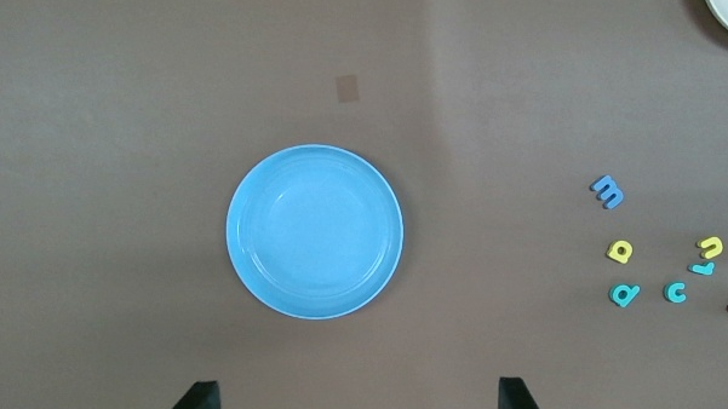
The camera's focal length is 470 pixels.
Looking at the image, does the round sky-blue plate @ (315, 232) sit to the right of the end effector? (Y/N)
N.
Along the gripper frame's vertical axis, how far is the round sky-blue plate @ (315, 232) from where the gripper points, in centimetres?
Up: 0.3 centimeters.
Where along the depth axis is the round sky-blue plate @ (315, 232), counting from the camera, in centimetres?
54.5 centimeters.
